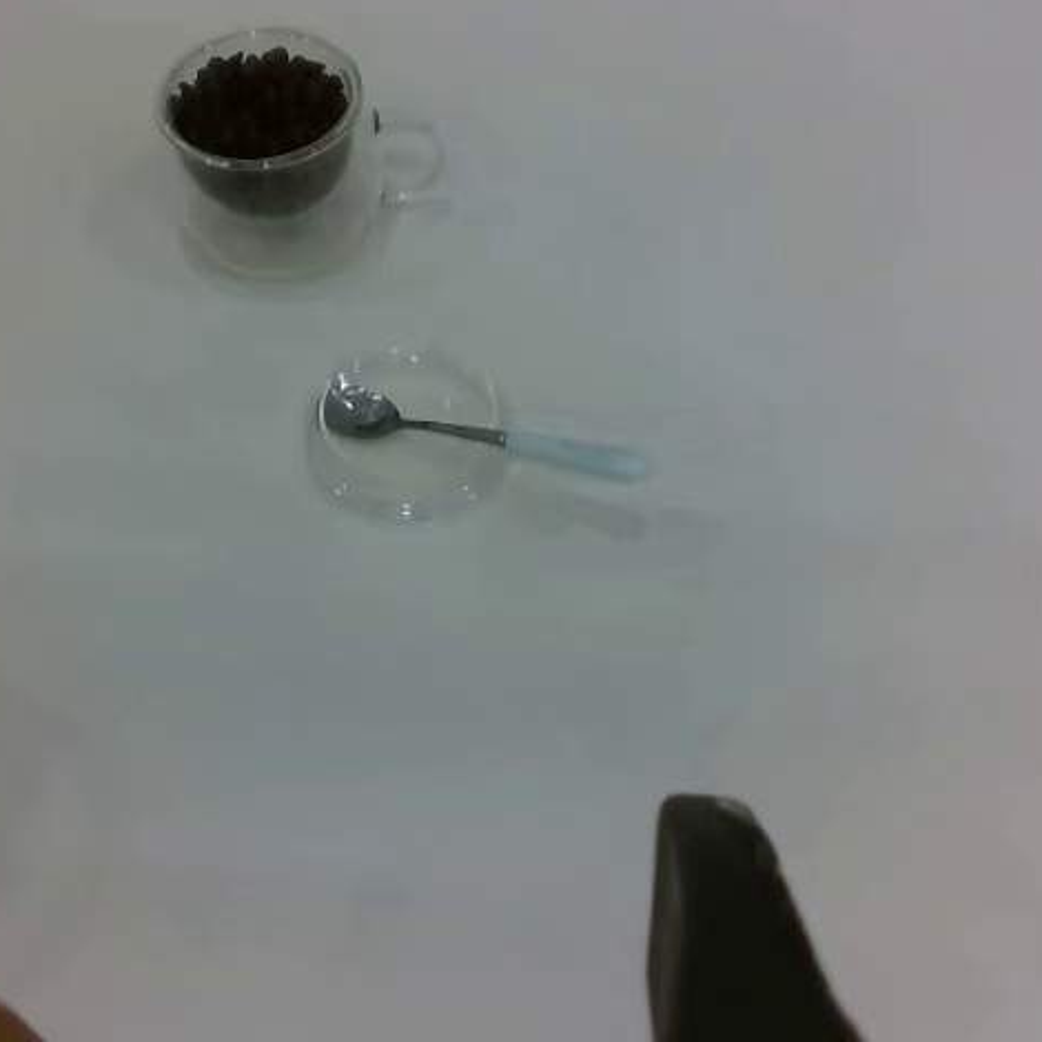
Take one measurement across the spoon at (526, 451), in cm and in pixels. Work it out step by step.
Physical size ≈ 13.5 cm
Opposite edges: (325, 404), (640, 478)
Apparent size = sqrt((640 - 325)^2 + (478 - 404)^2) = 324 px
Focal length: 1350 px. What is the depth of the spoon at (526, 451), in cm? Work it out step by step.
Depth = focal length * physical size / apparent size = 1350 * 13.5 / 324 = 56.2 cm
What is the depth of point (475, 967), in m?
0.453
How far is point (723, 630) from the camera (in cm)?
51.5
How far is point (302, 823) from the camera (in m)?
0.482
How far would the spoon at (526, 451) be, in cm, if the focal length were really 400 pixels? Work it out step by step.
Depth = focal length * physical size / apparent size = 400 * 13.5 / 324 = 16.7 cm
